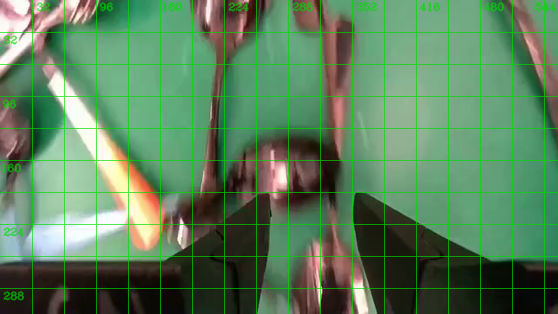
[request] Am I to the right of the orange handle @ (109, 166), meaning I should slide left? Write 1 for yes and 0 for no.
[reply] 1
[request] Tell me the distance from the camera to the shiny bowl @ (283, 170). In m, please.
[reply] 0.144 meters
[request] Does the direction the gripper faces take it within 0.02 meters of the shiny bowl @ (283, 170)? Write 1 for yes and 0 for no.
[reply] 1
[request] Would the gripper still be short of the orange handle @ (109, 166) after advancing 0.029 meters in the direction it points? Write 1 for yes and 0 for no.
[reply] 1
